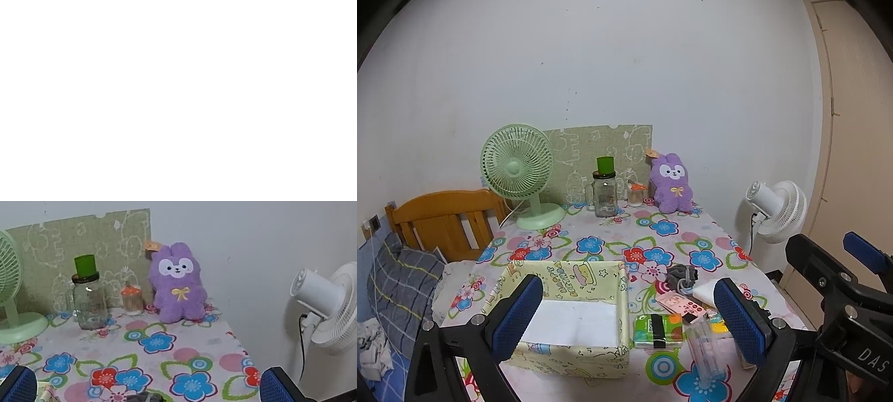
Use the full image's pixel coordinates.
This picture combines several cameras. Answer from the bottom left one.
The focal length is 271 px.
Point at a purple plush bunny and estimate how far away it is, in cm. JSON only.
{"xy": [179, 282], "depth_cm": 68.3}
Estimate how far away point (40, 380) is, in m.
0.494
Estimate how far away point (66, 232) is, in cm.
75.4
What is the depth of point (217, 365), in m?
0.493
